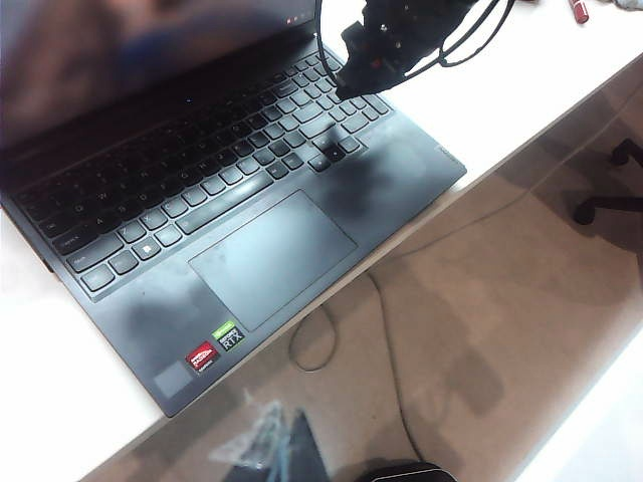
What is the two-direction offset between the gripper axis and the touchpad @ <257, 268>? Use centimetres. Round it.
left: 5 centimetres, down: 11 centimetres
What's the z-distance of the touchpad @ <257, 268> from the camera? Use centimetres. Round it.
36 centimetres
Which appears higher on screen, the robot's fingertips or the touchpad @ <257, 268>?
the touchpad @ <257, 268>
